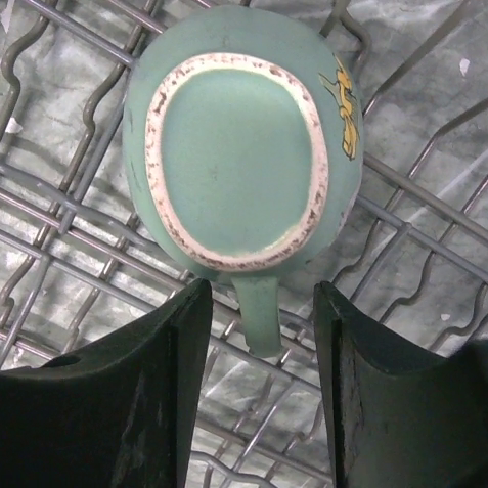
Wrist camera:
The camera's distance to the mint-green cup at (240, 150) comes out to 10.3 centimeters.
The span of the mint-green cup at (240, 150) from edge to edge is 7.1 centimeters.
